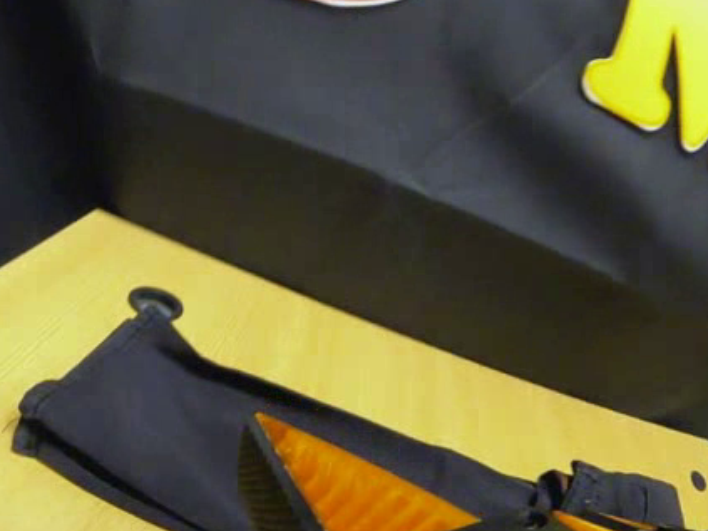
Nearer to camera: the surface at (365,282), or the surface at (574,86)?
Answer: surface at (574,86)
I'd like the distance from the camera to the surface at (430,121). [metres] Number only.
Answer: 0.525
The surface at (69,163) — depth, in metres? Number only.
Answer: 0.569
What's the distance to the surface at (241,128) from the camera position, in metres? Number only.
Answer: 0.515
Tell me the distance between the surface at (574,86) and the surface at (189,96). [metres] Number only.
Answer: 0.412
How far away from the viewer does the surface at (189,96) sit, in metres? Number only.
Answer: 0.496
